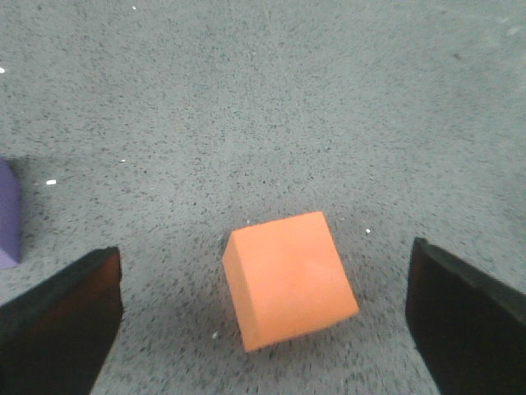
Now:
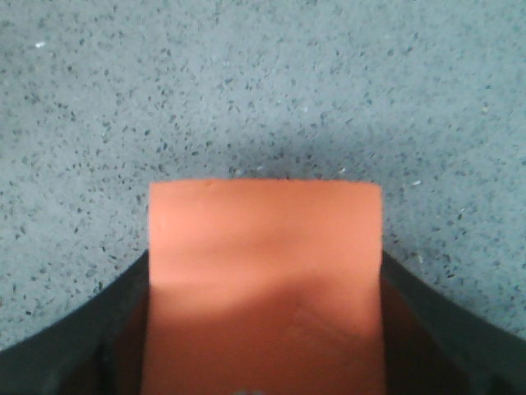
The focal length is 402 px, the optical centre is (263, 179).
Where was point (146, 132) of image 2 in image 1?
[194, 203]
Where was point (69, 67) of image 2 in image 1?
[144, 170]
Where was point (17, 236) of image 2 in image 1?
[131, 267]
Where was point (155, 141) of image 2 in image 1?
[200, 208]
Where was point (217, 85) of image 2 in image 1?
[229, 174]
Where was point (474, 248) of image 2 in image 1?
[376, 251]
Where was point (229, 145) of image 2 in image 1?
[241, 207]
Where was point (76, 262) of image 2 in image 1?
[166, 278]
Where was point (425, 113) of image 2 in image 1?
[342, 182]
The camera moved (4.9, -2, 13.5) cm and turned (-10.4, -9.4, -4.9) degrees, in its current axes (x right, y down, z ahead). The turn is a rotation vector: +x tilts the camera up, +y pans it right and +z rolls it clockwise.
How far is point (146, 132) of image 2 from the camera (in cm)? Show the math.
Same point in image 1: (194, 203)
Lens distortion: small
Without the rotation = (194, 203) rotated by (10.4, 9.4, 4.9) degrees = (262, 127)
Disparity in x = 262 - 146 = 116 px
Pixels from centre = 262 - 263 = -1 px
Depth = (focal length * move right - pixels from centre * move ahead) / disparity = (402 * 4.9 - (-1) * 13.5) / 116 = (1969.8 - (-13.5)) / 116 = 1983.3 / 116 = 17.1 cm
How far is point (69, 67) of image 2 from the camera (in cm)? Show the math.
Same point in image 1: (144, 170)
Lens distortion: small
Without the rotation = (144, 170) rotated by (10.4, 9.4, 4.9) degrees = (216, 90)
Disparity in x = 216 - 69 = 147 px
Pixels from centre = 216 - 263 = -47 px
Depth = (focal length * move right - pixels from centre * move ahead) / disparity = (402 * 4.9 - (-47) * 13.5) / 147 = (1969.8 - (-634.5)) / 147 = 2604.3 / 147 = 17.7 cm
